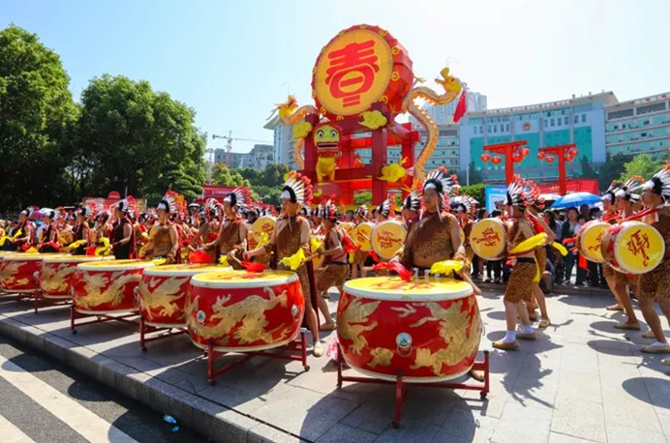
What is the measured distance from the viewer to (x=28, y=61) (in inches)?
777

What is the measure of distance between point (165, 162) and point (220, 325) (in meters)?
24.7

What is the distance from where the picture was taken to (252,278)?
145 inches

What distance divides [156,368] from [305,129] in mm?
15519

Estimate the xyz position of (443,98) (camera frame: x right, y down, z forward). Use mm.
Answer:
(4808, -5458, 17320)

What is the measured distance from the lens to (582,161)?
2518 inches

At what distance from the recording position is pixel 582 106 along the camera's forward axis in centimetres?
7393

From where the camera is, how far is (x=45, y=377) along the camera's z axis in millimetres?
4198

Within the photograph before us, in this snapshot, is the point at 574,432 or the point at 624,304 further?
the point at 624,304

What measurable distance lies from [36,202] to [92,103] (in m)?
6.72

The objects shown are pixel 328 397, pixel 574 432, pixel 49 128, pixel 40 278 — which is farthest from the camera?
pixel 49 128

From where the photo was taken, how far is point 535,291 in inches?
213

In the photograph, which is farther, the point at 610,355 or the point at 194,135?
the point at 194,135

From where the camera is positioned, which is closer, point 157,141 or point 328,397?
point 328,397

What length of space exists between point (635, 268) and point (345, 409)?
3305mm

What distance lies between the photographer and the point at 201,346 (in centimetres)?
361

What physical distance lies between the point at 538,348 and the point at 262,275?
3197 millimetres

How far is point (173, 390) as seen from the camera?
340 centimetres

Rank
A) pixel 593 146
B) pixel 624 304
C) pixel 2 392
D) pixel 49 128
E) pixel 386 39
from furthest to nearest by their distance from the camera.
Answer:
pixel 593 146 > pixel 49 128 > pixel 386 39 > pixel 624 304 > pixel 2 392

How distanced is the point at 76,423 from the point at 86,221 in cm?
580

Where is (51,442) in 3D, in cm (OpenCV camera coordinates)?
(-201, 157, 291)

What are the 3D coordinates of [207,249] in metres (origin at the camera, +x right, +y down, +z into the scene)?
(-1.72, 0.37, 5.44)

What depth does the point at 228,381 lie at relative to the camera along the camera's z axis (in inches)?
142
